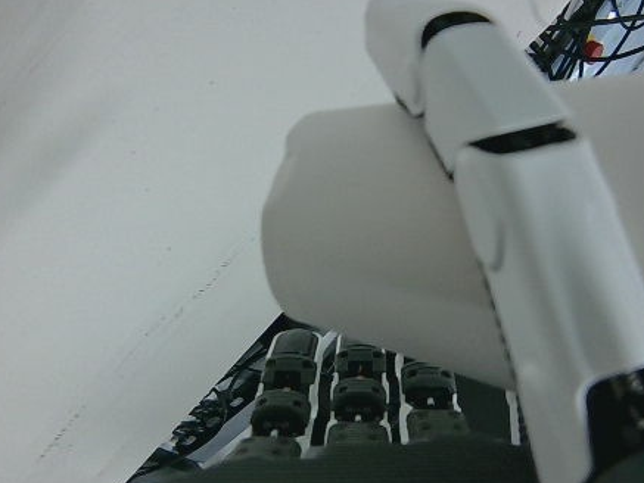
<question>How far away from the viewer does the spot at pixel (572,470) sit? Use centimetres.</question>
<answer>It's about 7.2 cm away.</answer>
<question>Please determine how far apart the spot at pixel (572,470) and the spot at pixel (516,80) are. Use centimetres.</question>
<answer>About 5.2 cm, straight-line.</answer>
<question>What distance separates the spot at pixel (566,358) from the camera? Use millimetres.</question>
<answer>Roughly 74 mm from the viewpoint.</answer>
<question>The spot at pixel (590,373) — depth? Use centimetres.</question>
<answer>The depth is 7.2 cm.</answer>
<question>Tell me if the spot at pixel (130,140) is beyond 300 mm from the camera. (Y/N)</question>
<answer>Y.</answer>
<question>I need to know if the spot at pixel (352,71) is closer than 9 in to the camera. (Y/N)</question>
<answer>N.</answer>
